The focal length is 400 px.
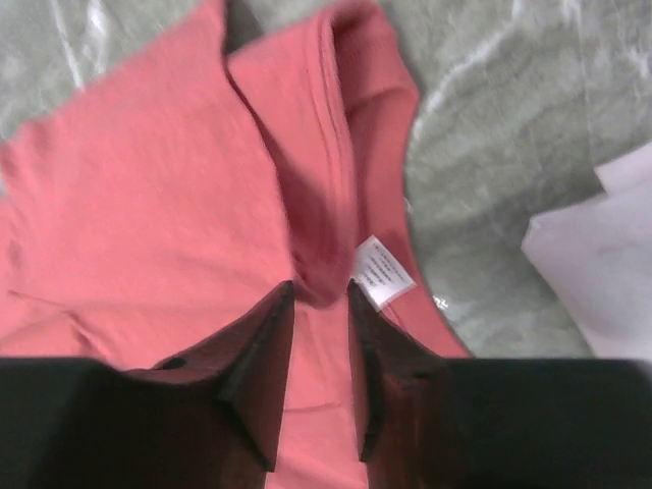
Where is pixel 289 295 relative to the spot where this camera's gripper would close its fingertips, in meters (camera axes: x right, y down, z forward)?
(-0.010, 0.000, -0.013)

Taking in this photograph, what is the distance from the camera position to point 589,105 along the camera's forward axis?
138mm

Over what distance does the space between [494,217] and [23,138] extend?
26.4 cm

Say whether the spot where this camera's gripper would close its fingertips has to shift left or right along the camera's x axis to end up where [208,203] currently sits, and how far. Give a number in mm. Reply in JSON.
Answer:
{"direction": "left", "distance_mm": 50}

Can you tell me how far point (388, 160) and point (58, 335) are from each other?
0.835 feet

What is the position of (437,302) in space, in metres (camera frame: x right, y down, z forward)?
(0.045, 0.026, 0.175)

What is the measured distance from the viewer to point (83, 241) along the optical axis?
0.718 ft

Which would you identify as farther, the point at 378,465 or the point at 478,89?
the point at 478,89

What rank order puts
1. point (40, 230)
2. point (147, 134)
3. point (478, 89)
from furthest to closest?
1. point (40, 230)
2. point (147, 134)
3. point (478, 89)

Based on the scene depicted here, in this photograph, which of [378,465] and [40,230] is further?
[40,230]

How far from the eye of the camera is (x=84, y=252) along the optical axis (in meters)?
0.220

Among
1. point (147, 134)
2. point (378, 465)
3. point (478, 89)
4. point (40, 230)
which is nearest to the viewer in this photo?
point (378, 465)

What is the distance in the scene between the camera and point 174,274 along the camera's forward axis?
0.193m

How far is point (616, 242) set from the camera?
0.119 m

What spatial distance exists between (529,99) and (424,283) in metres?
0.083

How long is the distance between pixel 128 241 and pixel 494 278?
17.6cm

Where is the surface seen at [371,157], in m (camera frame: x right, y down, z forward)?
(0.015, -0.035, 0.165)

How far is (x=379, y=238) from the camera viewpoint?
171 mm

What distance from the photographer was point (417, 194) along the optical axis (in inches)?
6.59

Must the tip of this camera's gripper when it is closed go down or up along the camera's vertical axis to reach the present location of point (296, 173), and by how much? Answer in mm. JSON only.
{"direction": "up", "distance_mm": 46}

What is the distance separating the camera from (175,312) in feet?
0.720

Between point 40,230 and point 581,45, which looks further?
point 40,230

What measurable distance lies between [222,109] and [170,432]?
0.455ft

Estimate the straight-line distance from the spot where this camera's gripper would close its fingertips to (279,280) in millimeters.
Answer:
25

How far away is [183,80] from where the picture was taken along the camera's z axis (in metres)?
0.170

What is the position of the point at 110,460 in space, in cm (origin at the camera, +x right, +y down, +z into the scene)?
(-2.1, 2.1, 3.7)

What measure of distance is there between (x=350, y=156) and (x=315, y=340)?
8.7 centimetres
